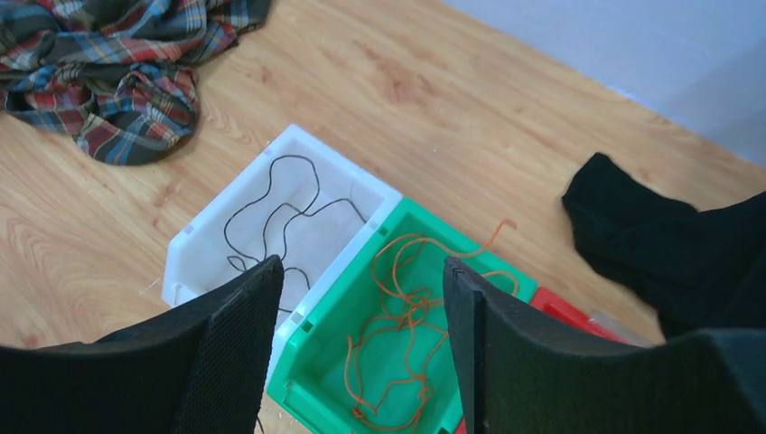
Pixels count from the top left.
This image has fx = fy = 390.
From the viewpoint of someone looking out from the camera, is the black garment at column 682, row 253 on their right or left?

right

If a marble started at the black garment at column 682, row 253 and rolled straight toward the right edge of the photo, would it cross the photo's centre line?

no

